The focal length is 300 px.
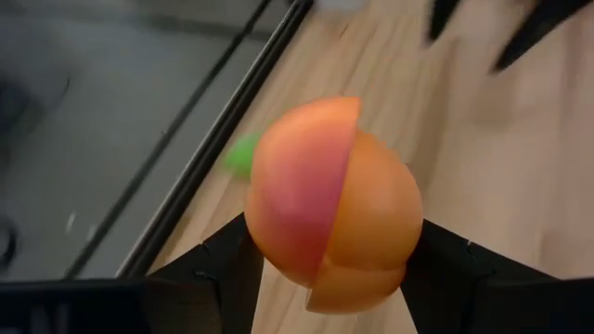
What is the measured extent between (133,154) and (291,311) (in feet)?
5.38

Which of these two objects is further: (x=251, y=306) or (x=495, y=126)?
(x=495, y=126)

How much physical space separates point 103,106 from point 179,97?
0.56 metres

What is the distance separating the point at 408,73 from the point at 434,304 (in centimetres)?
40.2

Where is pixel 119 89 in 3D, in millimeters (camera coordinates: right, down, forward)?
(-1190, -533, 1975)

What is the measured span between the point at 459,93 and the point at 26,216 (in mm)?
2096

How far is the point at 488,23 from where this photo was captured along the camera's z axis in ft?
1.41

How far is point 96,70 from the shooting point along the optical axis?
84.16 inches

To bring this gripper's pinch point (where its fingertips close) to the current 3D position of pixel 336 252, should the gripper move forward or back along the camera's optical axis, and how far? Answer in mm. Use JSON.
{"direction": "back", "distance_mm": 36}

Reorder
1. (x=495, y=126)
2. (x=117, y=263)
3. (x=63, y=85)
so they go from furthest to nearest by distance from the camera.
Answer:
(x=63, y=85), (x=117, y=263), (x=495, y=126)

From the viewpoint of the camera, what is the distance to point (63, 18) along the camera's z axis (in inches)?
103.89

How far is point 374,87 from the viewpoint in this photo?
421 millimetres

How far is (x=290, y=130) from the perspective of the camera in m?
0.08

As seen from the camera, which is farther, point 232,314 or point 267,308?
point 267,308

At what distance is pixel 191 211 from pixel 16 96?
2719 mm

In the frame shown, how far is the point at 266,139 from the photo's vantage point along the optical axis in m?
0.08

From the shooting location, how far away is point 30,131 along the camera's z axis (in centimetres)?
195.8

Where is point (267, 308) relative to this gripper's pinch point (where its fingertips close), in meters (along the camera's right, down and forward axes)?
(-0.043, 0.126, 0.203)

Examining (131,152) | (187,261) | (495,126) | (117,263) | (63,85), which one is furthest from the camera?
(63,85)

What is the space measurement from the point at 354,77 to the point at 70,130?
2.10 metres

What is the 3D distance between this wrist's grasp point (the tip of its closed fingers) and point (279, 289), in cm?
23.8

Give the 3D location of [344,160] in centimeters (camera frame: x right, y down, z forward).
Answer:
(1.1, -0.2, 7.4)

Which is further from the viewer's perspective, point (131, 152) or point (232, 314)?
point (131, 152)

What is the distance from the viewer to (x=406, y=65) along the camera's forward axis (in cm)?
42.7

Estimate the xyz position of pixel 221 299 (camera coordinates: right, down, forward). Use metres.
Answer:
(-0.016, 0.027, 0.061)

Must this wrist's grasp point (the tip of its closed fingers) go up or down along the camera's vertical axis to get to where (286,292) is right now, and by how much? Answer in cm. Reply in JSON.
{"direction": "down", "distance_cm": 11.0}

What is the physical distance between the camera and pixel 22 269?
143.6 cm
